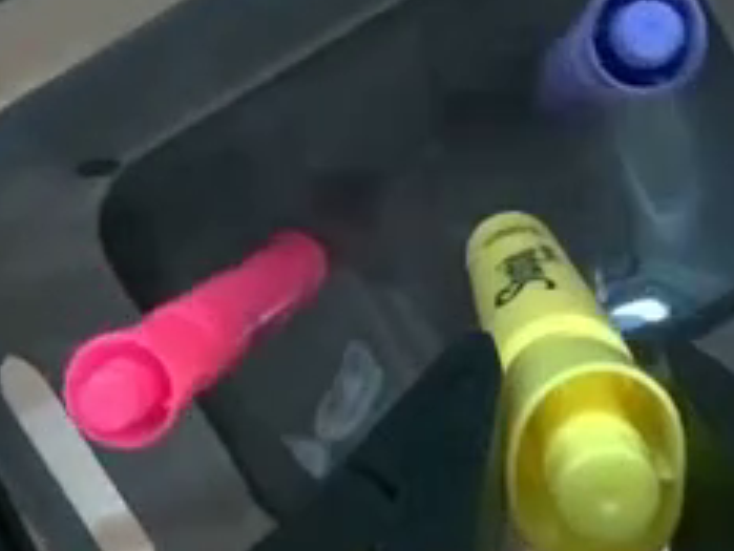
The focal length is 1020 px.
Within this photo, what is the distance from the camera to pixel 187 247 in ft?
0.941

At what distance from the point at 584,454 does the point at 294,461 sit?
0.698 ft

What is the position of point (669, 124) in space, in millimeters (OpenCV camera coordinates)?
(82, -41, 267)

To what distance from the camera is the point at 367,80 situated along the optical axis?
275 millimetres

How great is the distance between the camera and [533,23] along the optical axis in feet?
0.878

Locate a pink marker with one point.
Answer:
(196, 357)

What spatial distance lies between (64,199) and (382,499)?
22.3 cm

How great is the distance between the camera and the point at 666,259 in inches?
10.74

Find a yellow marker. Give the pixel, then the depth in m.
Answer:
[571,420], 0.091 m

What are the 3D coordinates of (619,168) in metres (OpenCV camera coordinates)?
(0.069, -0.029, 0.271)

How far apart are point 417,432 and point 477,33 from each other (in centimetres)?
20.3

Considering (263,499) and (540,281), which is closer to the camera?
(540,281)

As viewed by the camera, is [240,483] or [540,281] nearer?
[540,281]

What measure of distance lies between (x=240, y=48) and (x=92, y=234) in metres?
0.064

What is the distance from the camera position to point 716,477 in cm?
8.0

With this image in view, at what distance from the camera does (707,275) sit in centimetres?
27.2

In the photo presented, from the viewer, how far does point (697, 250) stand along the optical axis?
0.890ft

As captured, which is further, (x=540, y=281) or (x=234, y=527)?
(x=234, y=527)

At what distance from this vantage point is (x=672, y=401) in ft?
0.300
